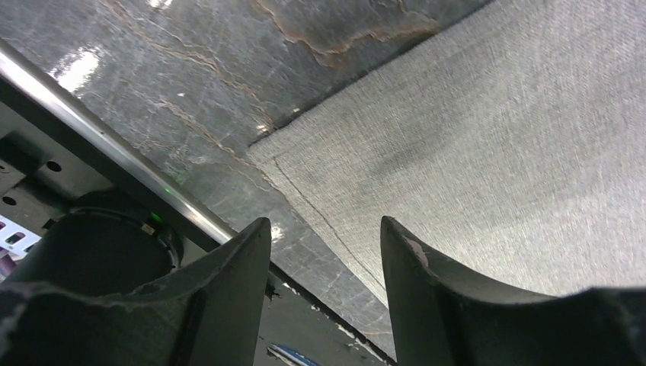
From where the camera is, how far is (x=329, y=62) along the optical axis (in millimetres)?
134

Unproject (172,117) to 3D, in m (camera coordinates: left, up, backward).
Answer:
(0.071, 0.031, -0.150)

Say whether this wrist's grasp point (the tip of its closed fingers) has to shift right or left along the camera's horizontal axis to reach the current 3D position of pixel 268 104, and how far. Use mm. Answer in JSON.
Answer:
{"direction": "left", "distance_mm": 24}

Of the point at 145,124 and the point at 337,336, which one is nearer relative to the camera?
the point at 145,124

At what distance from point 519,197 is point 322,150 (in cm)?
11.4

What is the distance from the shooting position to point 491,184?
17.7 cm

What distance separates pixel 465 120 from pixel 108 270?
0.580 feet

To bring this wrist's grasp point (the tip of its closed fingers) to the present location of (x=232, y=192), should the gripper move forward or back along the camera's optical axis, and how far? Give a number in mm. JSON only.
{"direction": "forward", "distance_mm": 30}

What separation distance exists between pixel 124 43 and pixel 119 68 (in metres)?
0.012

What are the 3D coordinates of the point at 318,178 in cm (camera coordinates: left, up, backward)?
(0.5, 0.3, -17.2)

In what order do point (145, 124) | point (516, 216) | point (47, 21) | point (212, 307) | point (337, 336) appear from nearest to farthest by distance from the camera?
point (212, 307) → point (47, 21) → point (145, 124) → point (516, 216) → point (337, 336)

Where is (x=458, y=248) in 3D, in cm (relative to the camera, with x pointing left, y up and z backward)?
(-8.4, -4.1, -21.0)

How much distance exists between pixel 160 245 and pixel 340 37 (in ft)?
0.458

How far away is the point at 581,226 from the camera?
0.197 m

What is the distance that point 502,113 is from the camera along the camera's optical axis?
150mm

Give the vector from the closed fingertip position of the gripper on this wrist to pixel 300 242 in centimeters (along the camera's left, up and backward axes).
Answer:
(1.5, -1.8, -5.6)

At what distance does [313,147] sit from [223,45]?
59mm

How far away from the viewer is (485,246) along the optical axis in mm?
209

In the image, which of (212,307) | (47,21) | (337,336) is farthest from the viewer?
(337,336)

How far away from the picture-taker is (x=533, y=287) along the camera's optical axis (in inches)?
9.37

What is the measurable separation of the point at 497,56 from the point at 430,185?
0.230 feet

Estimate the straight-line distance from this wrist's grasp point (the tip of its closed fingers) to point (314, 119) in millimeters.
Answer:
48

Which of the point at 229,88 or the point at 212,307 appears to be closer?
the point at 212,307

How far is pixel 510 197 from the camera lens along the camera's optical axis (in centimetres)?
18.3

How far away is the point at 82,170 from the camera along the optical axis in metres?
0.159

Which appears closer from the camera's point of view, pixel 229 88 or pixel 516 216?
pixel 229 88

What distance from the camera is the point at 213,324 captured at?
2.99 inches
